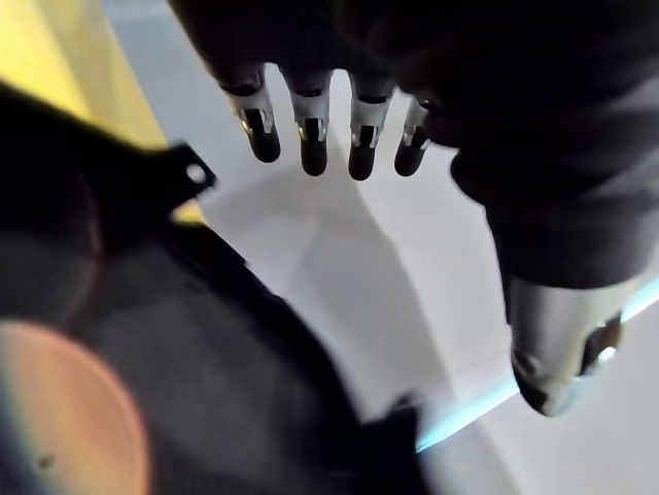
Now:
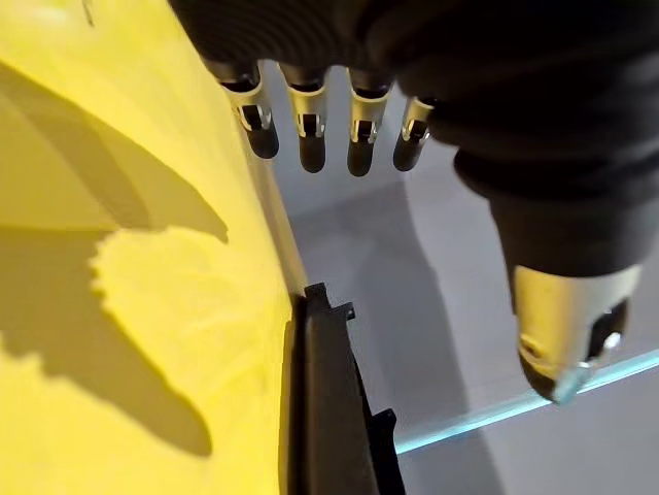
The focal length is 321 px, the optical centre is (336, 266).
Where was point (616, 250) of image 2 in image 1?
on the gripper
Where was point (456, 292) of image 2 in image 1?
[421, 265]
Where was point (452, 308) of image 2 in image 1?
[419, 285]
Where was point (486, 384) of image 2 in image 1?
[474, 371]
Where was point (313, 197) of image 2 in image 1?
[238, 174]
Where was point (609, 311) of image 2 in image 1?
on the gripper
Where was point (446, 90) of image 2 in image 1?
on the gripper
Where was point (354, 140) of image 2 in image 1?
on the gripper
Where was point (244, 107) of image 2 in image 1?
on the gripper
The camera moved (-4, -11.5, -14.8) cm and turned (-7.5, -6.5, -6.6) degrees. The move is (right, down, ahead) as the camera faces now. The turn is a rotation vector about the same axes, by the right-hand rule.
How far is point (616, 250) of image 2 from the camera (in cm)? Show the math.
In image 1: it moves with the camera, so can't triangulate
Estimated depth ≈ 6.2 cm
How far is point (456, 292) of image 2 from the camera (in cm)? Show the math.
In image 1: (421, 265)
Lens distortion: small
With the camera's turn undone = (421, 265) rotated by (7.5, 6.5, 6.6) degrees = (464, 234)
Parallax in y = 234 − 292 = -58 px
Pixels from centre = 234 − 266 = -32 px
Depth = (focal length × move down − pixels from centre × move ahead) ÷ parallax = (321 × (-11.5) − (-32) × (-14.8)) ÷ (-58) = (-3691.5 − 473.6) ÷ (-58) = -4165.1 ÷ (-58) = 71.8 cm
